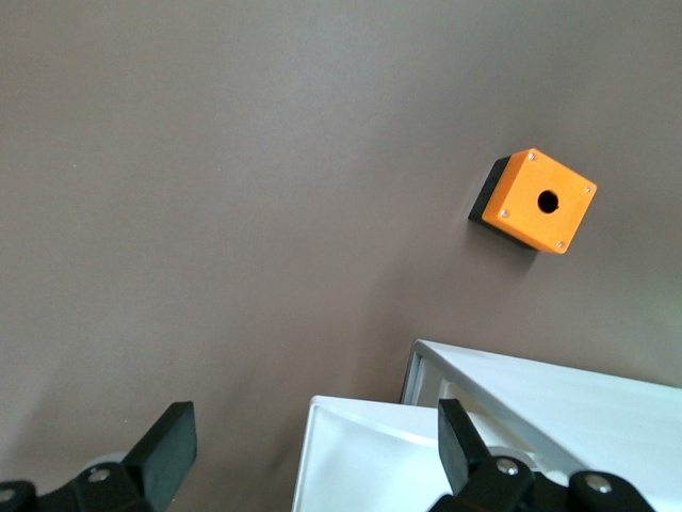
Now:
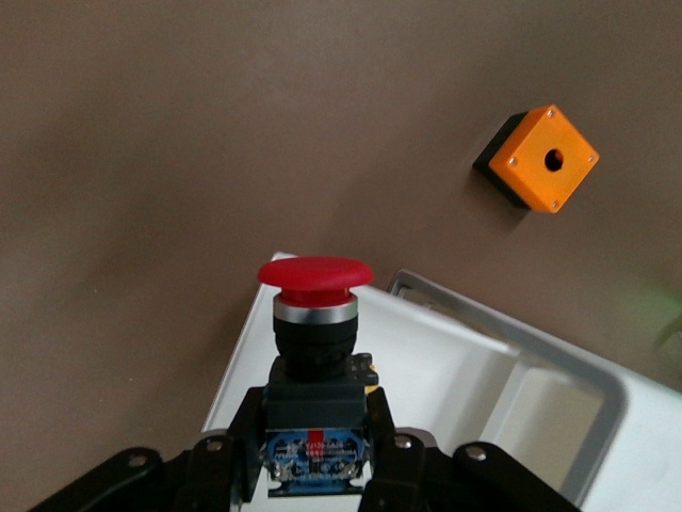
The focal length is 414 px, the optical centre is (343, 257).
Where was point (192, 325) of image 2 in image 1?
[221, 434]
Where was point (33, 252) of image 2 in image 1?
[63, 394]
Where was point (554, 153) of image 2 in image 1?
[547, 193]
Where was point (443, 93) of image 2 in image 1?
[421, 156]
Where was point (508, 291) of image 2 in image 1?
[537, 335]
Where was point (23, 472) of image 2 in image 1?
out of view
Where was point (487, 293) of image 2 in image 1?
[515, 342]
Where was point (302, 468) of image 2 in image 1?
out of view
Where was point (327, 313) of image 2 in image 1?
out of view
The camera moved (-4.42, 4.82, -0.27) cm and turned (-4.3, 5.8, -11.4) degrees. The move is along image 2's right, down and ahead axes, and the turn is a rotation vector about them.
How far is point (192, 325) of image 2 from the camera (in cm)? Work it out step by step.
Same point in image 1: (221, 434)
Lens distortion: small
Without the rotation = (221, 434) rotated by (4.3, -5.8, 11.4) degrees = (148, 373)
Parallax in y = 373 - 325 = 48 px
Pixels from centre = 373 - 257 = 116 px
Depth = (focal length · move down - pixels from centre · move ahead) / parallax = (414 · 4.82 - 116 · (-0.27)) / 48 = (1995.48 - (-31.32)) / 48 = 2026.8 / 48 = 42.2 cm
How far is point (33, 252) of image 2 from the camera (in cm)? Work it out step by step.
Same point in image 1: (63, 394)
Lens distortion: small
Without the rotation = (63, 394) rotated by (4.3, -5.8, 11.4) degrees = (-17, 305)
Parallax in y = 305 - 252 = 53 px
Pixels from centre = 305 - 257 = 48 px
Depth = (focal length · move down - pixels from centre · move ahead) / parallax = (414 · 4.82 - 48 · (-0.27)) / 53 = (1995.48 - (-12.96)) / 53 = 2008.44 / 53 = 37.9 cm
